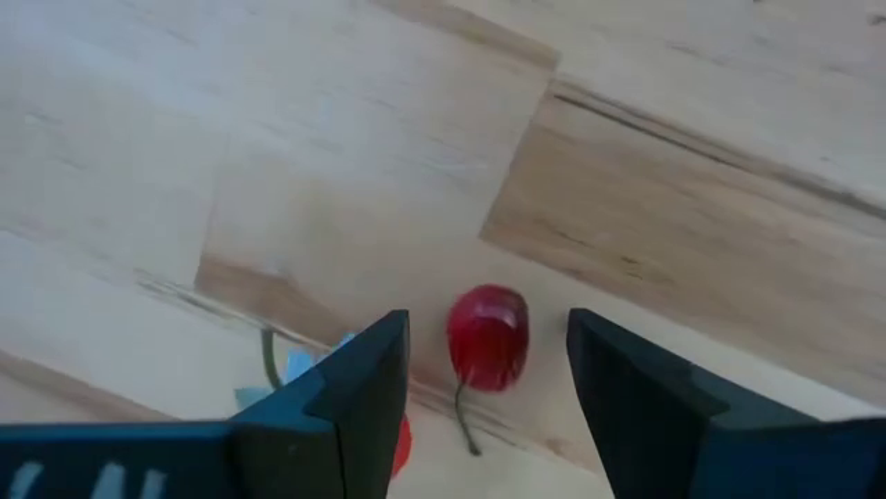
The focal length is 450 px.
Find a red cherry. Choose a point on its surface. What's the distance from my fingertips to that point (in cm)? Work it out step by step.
Where the fingertips would meet: at (492, 330), depth: about 10.9 cm
Red cherry: at (487, 334), depth: about 9.6 cm
Ahead = object depth - fingertip depth = 9.6 - 10.9 = -1.3 cm
Right of the fingertips: about -0.2 cm
Down from the fingertips: about -0.1 cm
Straight-line distance = sqrt(ahead^2 + right^2 + down^2) = sqrt((-1.3)^2 + (-0.2)^2 + (-0.1)^2) = 1.3 cm
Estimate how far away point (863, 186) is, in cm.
9.2
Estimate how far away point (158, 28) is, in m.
0.088
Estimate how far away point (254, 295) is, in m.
0.109
